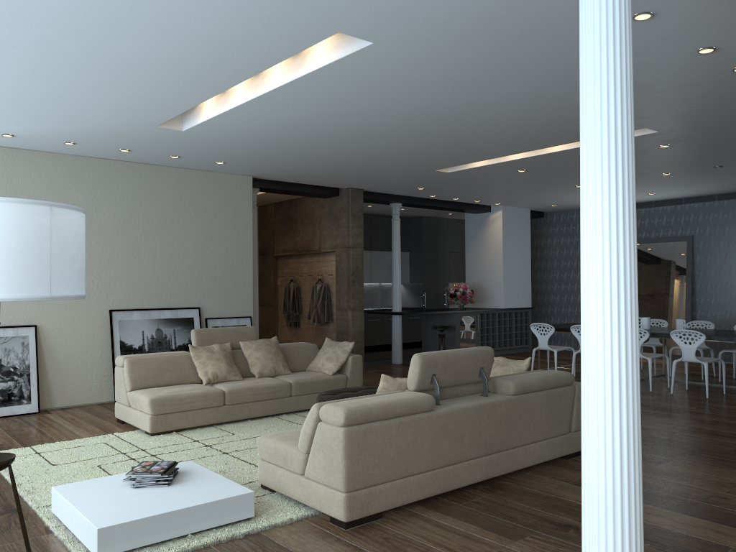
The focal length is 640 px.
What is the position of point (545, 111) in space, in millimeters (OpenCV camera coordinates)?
(1625, -1513, 5847)

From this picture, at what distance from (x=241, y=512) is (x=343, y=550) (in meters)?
0.71

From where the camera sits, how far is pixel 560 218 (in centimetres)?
1381

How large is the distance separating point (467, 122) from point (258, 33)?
9.12ft

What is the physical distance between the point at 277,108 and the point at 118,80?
1369 mm

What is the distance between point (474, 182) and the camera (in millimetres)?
9908

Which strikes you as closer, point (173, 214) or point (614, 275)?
point (614, 275)

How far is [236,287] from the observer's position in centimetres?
895

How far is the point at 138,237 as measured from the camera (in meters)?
8.08

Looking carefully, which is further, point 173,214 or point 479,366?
point 173,214

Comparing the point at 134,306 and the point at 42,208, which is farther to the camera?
the point at 134,306

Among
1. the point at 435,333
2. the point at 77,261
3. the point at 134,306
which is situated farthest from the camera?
the point at 435,333

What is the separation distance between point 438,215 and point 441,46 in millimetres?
10379

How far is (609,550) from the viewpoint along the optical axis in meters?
1.93

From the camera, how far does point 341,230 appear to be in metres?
10.4

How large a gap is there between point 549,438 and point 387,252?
9.64 m

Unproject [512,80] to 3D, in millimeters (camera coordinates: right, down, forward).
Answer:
(1130, -1523, 4975)

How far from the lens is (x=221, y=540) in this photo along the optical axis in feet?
11.5

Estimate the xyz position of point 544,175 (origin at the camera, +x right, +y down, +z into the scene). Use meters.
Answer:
(2.58, -1.46, 9.31)

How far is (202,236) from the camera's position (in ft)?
28.3

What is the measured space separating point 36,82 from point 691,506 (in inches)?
218

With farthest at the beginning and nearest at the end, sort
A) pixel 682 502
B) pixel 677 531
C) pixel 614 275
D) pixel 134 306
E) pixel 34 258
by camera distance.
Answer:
1. pixel 134 306
2. pixel 682 502
3. pixel 677 531
4. pixel 34 258
5. pixel 614 275

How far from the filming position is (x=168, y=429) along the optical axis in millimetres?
6024
